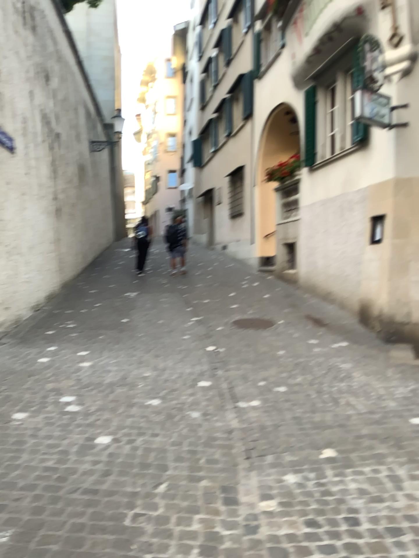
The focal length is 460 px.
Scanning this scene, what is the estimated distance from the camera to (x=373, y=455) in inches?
119

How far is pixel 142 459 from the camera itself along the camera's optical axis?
9.53 ft

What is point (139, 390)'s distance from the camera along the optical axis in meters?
4.32

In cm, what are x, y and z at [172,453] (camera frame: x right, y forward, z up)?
(-24, 303, -118)

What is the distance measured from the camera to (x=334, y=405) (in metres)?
3.99

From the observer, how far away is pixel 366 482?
2.68 meters

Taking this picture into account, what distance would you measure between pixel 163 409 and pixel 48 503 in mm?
1555

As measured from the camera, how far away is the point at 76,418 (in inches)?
138

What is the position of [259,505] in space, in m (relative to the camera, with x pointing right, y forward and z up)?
(0.27, 2.44, -1.23)

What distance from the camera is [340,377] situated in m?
4.86

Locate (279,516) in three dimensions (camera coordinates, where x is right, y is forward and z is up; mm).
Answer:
(359, 2346, -1240)

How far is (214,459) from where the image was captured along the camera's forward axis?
296 cm

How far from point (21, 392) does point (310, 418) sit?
245 cm

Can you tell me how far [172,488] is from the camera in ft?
8.48
